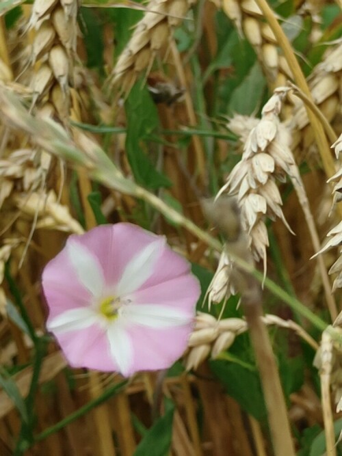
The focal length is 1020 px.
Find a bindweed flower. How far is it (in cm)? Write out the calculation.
Pixel: (120, 299)
Edge pixels: (53, 258), (187, 340)
Size in pixels = √((187 − 53)² + (340 − 258)²) = 157 px
Real size ≈ 2.7 cm
Distance = focal length × real size ÷ size in pixels = 1020 × 2.7 ÷ 157 = 17.5 cm
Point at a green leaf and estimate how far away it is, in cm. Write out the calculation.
Pixel: (139, 136)
Edge pixels: (136, 84), (150, 188)
Size in pixels = √((150 − 136)² + (188 − 84)²) = 105 px
Real size ≈ 2.6 cm
Distance = focal length × real size ÷ size in pixels = 1020 × 2.6 ÷ 105 = 25.3 cm
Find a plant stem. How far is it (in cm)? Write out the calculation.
Pixel: (81, 411)
Edge pixels: (35, 441), (127, 381)
Size in pixels = √((127 − 35)² + (441 − 381)²) = 110 px
Real size ≈ 2.6 cm
Distance = focal length × real size ÷ size in pixels = 1020 × 2.6 ÷ 110 = 24.1 cm
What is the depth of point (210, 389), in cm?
26.2
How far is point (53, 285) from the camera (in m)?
0.170
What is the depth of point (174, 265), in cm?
17.5
